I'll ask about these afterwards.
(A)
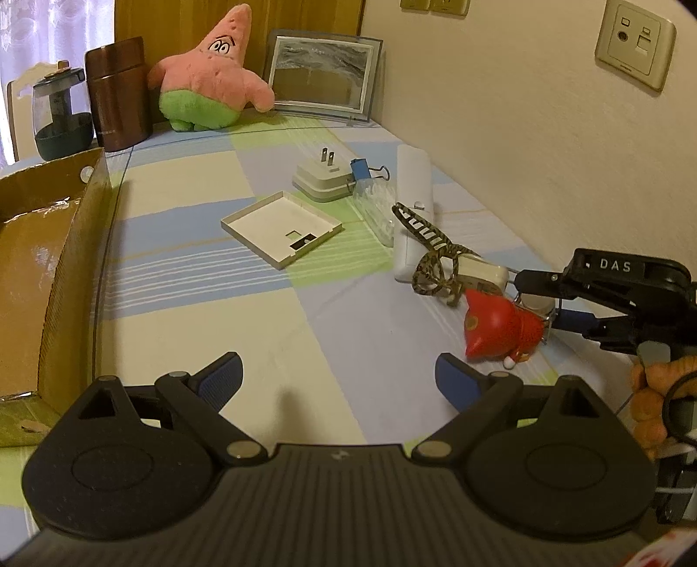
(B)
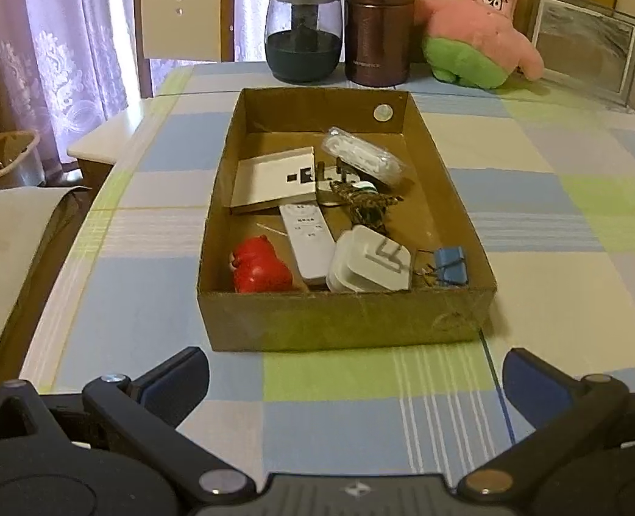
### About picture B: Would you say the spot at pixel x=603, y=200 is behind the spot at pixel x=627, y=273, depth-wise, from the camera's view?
Yes.

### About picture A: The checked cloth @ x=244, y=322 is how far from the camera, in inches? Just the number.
9.0

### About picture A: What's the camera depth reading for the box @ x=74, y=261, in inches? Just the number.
7.6

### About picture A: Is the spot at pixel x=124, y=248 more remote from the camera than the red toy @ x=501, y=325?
Yes.

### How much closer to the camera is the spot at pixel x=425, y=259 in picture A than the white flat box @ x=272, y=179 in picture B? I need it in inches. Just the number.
8.7

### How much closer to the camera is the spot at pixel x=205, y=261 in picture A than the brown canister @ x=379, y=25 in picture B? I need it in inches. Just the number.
13.7

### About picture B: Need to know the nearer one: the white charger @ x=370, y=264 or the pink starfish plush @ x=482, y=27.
white charger

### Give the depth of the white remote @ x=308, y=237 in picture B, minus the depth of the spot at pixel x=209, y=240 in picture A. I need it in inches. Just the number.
4.4

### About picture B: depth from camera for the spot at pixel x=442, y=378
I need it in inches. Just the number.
12.6

